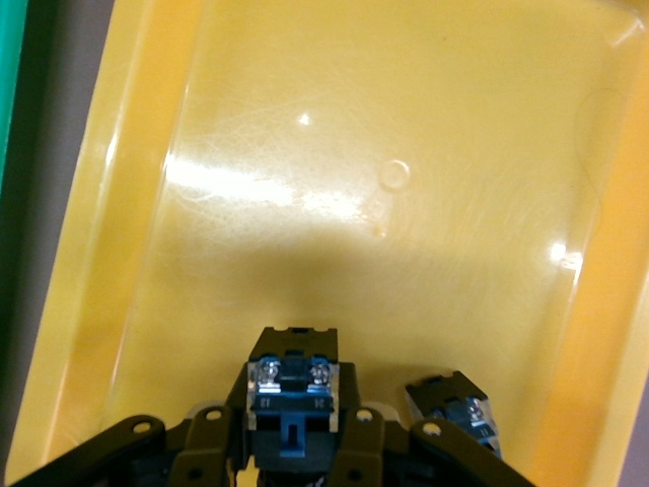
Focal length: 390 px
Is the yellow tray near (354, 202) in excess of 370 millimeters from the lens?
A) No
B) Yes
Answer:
A) No
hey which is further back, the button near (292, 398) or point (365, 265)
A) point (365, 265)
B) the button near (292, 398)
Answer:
A) point (365, 265)
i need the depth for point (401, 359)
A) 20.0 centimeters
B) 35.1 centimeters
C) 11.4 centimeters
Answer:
A) 20.0 centimeters
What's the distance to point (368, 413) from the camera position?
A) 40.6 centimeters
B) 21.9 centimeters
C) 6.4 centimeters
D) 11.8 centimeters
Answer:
D) 11.8 centimeters
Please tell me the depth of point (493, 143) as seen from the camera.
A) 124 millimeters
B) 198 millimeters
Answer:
B) 198 millimeters
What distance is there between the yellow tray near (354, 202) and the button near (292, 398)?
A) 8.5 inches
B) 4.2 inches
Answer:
B) 4.2 inches
